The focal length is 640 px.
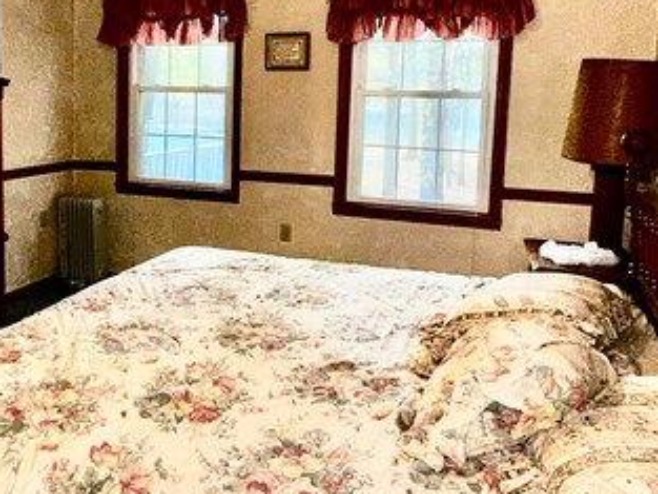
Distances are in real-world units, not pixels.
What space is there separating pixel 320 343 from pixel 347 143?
215 cm

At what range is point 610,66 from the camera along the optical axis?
2.84 metres

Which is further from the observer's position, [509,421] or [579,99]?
[579,99]

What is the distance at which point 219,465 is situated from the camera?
1.36m

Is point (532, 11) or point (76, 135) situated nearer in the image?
point (532, 11)

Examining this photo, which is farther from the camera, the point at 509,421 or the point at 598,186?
the point at 598,186

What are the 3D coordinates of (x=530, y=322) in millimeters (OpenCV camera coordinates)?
(464, 165, 1672)

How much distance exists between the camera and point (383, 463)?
1.40 m

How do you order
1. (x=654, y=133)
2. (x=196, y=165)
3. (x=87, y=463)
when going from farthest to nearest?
(x=196, y=165) > (x=654, y=133) > (x=87, y=463)

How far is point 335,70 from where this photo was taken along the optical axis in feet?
12.8

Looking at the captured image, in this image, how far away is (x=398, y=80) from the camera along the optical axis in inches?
154

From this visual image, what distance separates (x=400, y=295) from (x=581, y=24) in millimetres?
2016

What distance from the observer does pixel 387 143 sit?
399 cm

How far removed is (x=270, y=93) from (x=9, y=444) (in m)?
3.06

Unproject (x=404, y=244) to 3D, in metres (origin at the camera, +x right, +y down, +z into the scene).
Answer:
(0.43, -0.03, 4.03)

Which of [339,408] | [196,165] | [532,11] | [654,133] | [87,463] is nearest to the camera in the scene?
[87,463]

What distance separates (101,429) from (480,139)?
2.97 m

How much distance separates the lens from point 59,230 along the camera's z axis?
4.33 meters

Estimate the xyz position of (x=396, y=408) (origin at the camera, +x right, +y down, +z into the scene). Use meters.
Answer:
(0.14, 0.37, 1.62)

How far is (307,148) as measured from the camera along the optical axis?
4048 millimetres

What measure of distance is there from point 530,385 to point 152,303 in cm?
130

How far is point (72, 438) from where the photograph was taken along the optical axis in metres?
1.38

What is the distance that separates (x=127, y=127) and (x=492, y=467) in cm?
361
